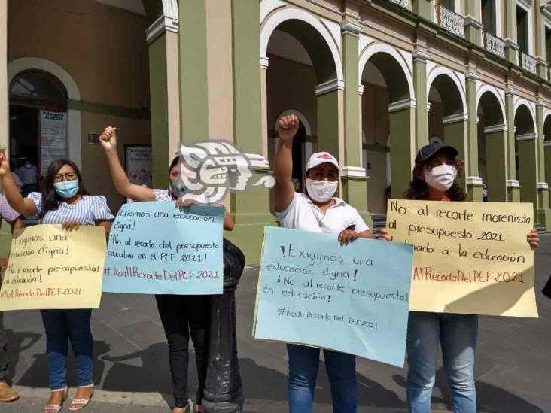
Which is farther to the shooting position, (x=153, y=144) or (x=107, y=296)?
(x=153, y=144)

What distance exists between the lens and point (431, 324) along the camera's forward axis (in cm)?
210

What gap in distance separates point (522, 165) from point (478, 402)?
16.6m

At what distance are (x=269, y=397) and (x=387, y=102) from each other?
1463cm

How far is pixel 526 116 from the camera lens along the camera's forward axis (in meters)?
16.6

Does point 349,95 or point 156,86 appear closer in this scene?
point 156,86

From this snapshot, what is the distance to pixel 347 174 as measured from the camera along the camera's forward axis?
9305 mm

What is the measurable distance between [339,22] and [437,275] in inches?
331

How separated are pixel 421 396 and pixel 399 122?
10212 mm

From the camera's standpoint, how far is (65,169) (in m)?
2.68

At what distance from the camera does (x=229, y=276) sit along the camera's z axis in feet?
7.37

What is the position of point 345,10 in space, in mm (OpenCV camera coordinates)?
(1558, -4350, 9211)

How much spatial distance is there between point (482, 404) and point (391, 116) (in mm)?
9771

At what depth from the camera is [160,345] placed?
382cm

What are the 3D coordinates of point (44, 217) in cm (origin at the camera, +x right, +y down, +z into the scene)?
(-150, 7, 270)

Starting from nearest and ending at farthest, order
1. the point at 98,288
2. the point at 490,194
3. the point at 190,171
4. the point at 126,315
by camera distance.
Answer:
the point at 190,171 → the point at 98,288 → the point at 126,315 → the point at 490,194

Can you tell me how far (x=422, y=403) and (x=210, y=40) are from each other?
6.58m

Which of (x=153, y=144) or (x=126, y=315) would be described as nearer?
(x=126, y=315)

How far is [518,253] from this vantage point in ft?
6.94

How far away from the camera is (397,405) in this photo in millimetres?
2799

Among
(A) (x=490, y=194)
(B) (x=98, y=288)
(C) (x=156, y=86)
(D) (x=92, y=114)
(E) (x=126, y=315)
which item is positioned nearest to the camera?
(B) (x=98, y=288)

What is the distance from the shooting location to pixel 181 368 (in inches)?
96.6

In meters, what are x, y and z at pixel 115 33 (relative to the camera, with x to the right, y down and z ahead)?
(-3.56, -3.85, 9.26)
